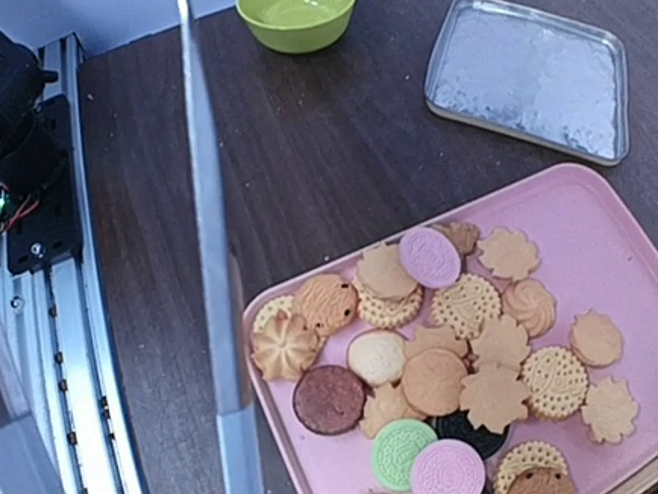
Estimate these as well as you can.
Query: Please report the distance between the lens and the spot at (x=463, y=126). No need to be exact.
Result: Maybe 42 centimeters.
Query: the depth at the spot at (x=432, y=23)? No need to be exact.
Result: Looks like 49 centimeters.
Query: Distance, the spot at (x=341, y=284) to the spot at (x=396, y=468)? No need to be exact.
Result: The distance is about 12 centimeters.
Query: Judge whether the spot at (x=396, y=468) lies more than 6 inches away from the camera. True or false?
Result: True.
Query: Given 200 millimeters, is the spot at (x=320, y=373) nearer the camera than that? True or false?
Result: False.
